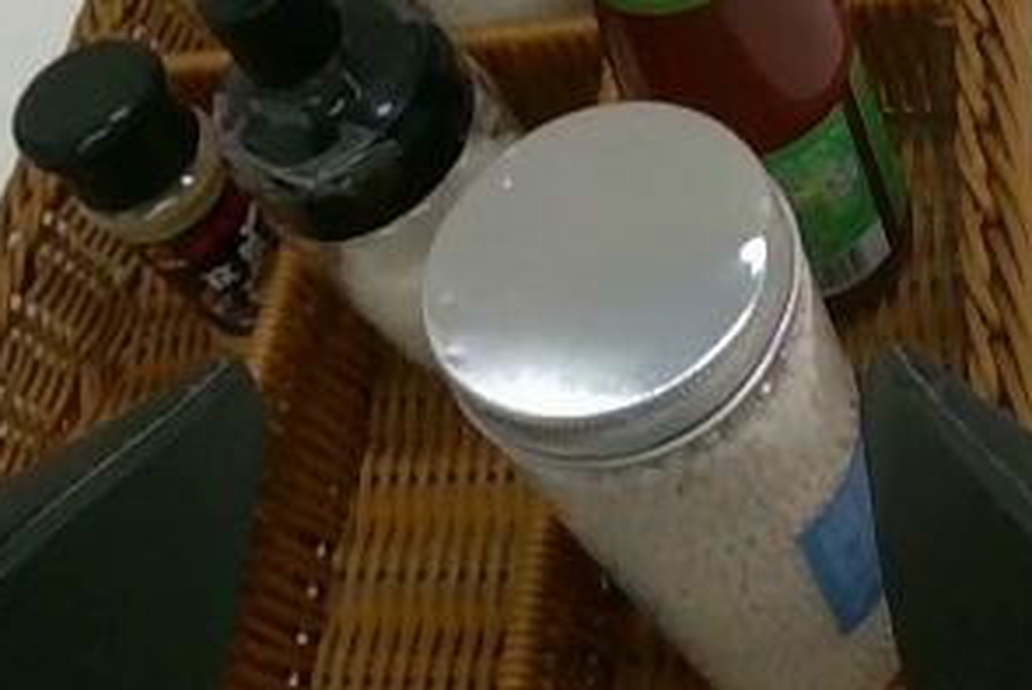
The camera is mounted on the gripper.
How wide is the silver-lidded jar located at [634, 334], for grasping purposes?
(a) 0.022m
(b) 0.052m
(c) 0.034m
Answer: (b)
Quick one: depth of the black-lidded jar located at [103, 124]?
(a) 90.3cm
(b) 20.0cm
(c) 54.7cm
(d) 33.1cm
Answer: (d)
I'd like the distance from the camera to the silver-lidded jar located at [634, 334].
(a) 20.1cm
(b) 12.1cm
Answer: (a)
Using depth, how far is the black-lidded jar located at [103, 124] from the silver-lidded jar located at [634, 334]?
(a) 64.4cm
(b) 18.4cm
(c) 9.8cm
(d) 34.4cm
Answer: (b)
